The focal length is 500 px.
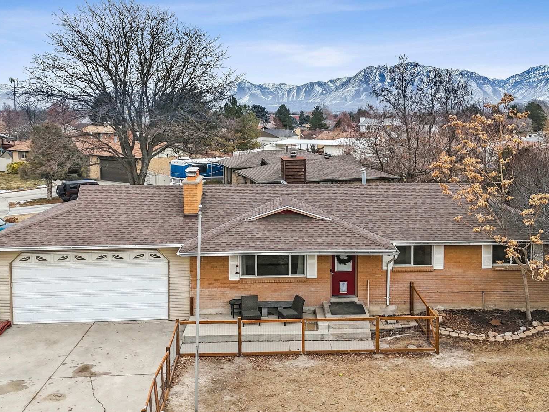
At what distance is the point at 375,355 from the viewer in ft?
46.0

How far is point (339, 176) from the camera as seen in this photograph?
101ft

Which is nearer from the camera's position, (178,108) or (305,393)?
(305,393)

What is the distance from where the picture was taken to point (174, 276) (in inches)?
651

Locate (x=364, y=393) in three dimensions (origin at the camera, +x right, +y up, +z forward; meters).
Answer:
(2.15, -4.50, 11.86)

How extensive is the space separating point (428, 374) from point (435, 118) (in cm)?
2998

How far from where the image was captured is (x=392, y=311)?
55.8ft

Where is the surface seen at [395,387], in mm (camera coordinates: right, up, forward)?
(2963, -4454, 12101)

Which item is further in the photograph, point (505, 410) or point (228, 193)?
point (228, 193)

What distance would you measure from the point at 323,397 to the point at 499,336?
6.76m

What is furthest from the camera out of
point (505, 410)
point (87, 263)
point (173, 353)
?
point (87, 263)

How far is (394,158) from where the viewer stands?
124 feet

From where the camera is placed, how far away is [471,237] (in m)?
16.8

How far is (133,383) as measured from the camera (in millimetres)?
12409

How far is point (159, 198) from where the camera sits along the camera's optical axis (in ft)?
62.7

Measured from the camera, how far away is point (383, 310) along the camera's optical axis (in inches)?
669

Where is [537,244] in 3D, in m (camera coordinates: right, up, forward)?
(9.00, -1.32, 16.67)

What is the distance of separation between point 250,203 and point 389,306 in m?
6.36

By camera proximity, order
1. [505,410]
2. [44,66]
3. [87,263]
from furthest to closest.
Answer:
[44,66] > [87,263] > [505,410]

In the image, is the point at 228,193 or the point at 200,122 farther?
the point at 200,122

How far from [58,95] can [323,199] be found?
2507cm

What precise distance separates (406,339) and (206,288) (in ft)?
21.7

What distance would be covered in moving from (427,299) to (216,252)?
757cm
